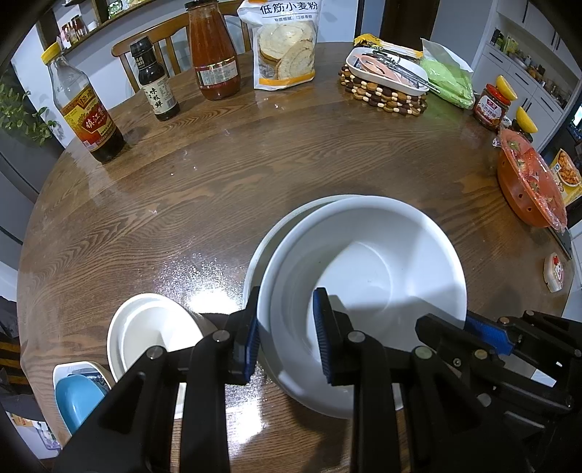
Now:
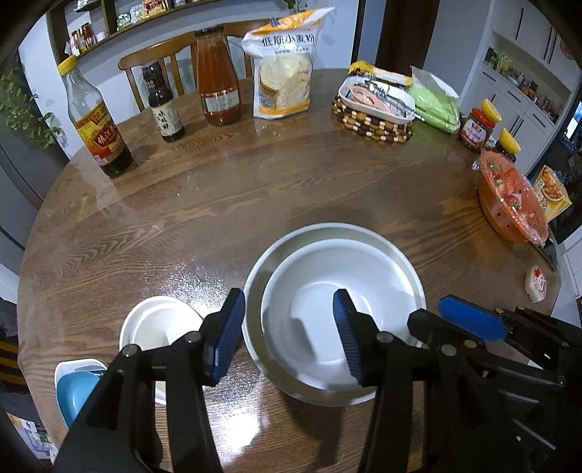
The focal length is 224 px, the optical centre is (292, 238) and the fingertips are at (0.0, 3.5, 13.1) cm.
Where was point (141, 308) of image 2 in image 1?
[128, 307]
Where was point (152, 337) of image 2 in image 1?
[145, 336]
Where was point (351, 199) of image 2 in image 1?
[365, 173]
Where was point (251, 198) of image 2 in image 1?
[253, 174]
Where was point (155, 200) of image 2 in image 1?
[147, 182]
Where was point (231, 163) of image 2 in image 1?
[230, 137]
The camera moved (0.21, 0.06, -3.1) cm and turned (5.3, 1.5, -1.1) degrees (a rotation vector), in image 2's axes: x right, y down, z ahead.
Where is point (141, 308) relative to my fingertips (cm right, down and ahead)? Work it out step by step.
Same point in image 1: (128, 307)
Lens distortion: too large to triangulate
Estimated depth ≈ 13.9 cm
Right of the camera ≈ -11.8 cm
Down from the camera ≈ 5.5 cm
Offset = (right, down, depth) − fingertips = (-11.8, 5.5, 13.9) − (0.0, 3.5, 13.1) = (-11.8, 2.0, 0.8) cm
Between the fingers? no
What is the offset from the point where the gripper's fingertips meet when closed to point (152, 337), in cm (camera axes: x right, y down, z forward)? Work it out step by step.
Same point in image 1: (145, 336)
Lens distortion: too large to triangulate
Estimated depth ≈ 15.4 cm
Right of the camera ≈ -12.2 cm
Down from the camera ≈ 8.7 cm
Offset = (right, down, depth) − fingertips = (-12.2, 8.7, 15.4) − (0.0, 3.5, 13.1) = (-12.2, 5.2, 2.3) cm
Between the fingers? no
